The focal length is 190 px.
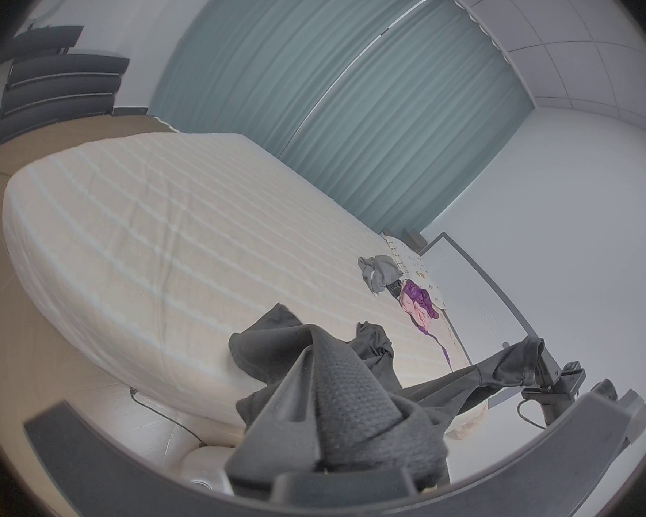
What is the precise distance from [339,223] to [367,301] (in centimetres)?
60.2

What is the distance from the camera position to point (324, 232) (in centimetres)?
89.0

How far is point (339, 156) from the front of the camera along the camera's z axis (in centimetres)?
159.8

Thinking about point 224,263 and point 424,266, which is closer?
point 224,263

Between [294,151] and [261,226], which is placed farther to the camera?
[294,151]

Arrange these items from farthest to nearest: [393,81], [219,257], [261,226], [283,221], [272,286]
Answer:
[393,81], [283,221], [261,226], [272,286], [219,257]

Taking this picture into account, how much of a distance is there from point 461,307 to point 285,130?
2044mm

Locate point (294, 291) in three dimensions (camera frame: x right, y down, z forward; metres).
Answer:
(-0.074, 0.086, 0.490)

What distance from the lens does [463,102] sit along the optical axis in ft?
3.900

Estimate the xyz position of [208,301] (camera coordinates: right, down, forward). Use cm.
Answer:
(-21.2, 8.0, 31.7)

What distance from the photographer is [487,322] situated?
95.1 cm

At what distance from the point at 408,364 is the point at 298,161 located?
1.732 m

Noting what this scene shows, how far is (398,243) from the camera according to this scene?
1594 millimetres

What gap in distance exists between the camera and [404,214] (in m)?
1.904

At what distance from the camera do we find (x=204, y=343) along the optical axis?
0.864 ft

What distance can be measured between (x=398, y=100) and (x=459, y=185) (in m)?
1.101

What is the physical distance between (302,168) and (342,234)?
990 mm

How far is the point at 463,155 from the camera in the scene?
1495mm

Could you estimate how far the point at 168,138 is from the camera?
0.551 meters

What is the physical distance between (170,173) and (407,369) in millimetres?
986

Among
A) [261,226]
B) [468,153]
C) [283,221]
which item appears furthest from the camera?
[468,153]

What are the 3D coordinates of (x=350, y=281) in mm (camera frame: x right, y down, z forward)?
(105, 88, 723)

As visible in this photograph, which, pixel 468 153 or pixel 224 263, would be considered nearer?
pixel 224 263
